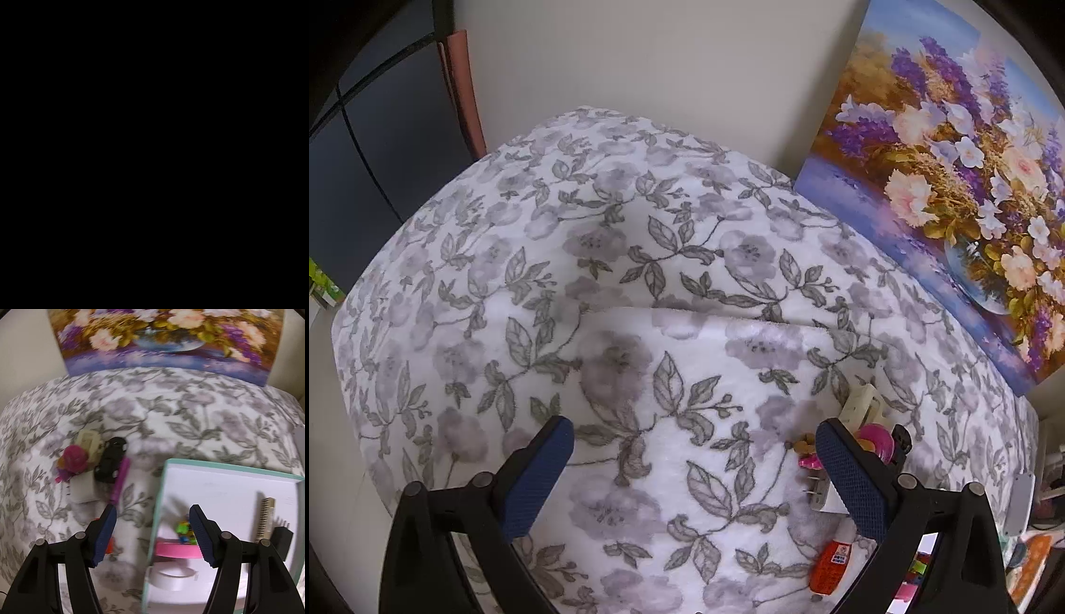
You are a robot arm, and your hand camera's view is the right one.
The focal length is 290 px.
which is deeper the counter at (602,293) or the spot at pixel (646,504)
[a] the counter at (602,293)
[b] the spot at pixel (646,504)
a
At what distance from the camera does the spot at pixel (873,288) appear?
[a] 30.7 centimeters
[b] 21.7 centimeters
a
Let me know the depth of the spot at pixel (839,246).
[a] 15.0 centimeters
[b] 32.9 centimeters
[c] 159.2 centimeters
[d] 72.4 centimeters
b
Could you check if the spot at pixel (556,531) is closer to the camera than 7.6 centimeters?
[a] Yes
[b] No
b
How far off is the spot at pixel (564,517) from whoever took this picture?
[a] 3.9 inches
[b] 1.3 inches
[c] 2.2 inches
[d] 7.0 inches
d
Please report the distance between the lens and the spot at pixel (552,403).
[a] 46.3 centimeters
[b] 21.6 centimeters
b
